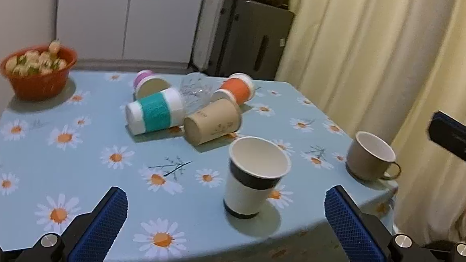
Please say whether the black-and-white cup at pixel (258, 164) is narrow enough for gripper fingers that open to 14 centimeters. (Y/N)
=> Y.
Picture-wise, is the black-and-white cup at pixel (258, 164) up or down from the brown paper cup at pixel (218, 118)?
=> down
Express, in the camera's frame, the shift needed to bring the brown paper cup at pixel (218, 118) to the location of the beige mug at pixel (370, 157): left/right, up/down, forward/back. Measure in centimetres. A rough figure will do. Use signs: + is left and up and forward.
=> [-28, -7, -1]
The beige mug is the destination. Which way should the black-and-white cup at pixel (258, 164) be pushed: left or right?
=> right
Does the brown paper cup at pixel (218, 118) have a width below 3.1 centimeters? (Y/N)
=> N.
